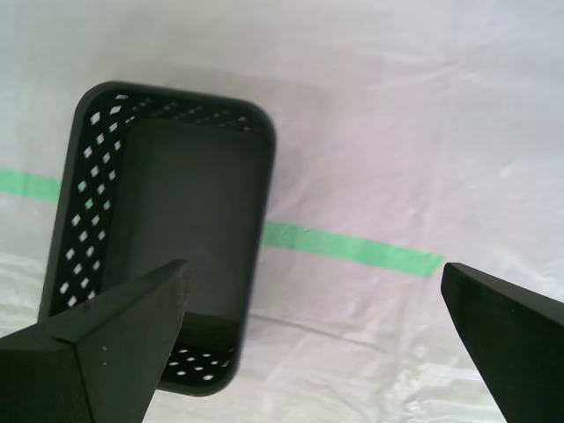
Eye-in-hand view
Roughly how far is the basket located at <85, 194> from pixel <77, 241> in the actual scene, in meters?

0.034 meters.

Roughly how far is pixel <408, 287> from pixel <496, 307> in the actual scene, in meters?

0.198 meters.

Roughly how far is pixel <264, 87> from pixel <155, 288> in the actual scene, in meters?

0.230 meters.

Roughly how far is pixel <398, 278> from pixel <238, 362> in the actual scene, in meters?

0.139 meters.

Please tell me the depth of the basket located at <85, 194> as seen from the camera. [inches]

9.5 inches.

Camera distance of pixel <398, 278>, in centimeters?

27.2 centimeters.

